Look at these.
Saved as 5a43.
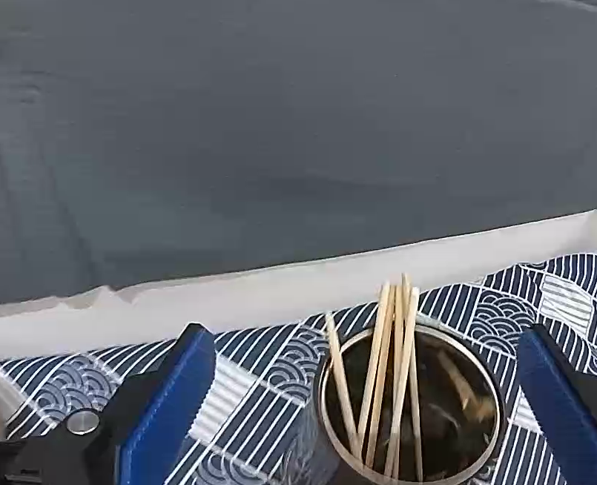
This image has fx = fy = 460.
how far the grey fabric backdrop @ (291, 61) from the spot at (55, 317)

approx. 35.1 cm

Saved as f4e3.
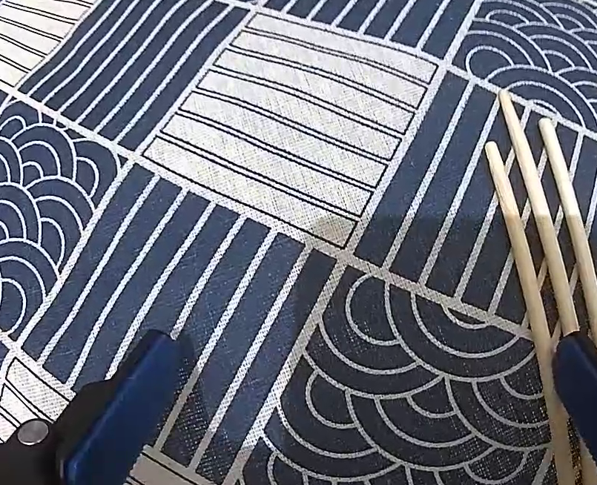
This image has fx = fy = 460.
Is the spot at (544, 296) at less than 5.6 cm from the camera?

no

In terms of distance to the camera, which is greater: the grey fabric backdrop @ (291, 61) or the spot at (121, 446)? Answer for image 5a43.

the grey fabric backdrop @ (291, 61)

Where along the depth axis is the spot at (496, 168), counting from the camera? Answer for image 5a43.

approx. 45.5 cm

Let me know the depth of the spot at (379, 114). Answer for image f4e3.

approx. 13.9 cm

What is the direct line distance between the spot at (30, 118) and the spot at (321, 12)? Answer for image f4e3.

approx. 12.0 cm

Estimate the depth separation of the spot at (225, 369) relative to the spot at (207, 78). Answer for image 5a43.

approx. 9.8 cm

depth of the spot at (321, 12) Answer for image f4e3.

approx. 15.6 cm

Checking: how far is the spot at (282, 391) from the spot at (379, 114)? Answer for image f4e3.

approx. 8.8 cm

